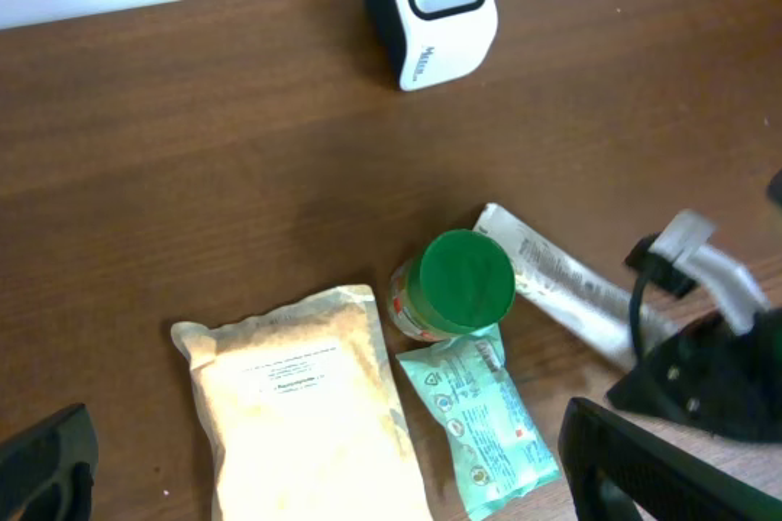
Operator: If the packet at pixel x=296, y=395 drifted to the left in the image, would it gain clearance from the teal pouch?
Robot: Yes
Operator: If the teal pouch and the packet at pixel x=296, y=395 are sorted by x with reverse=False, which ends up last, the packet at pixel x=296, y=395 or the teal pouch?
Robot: The teal pouch
